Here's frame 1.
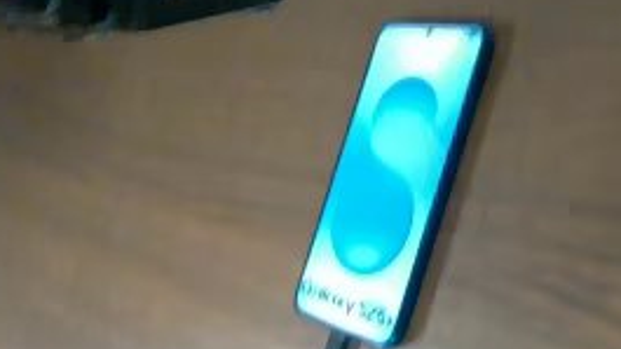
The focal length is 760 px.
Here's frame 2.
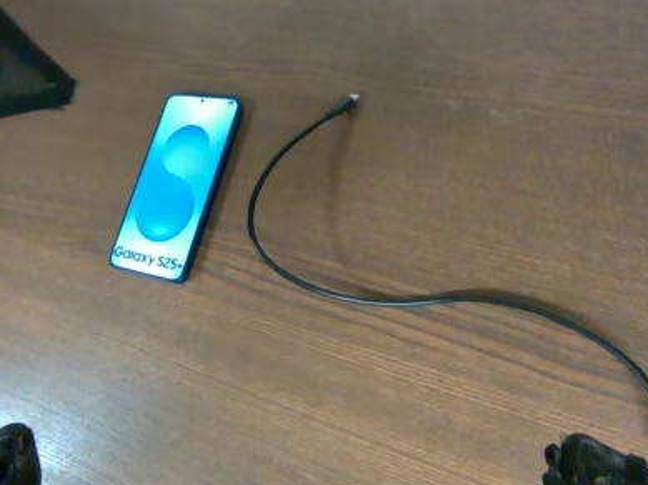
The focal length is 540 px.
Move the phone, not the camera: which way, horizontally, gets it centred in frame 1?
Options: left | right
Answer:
left
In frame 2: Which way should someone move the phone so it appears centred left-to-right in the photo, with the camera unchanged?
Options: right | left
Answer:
right
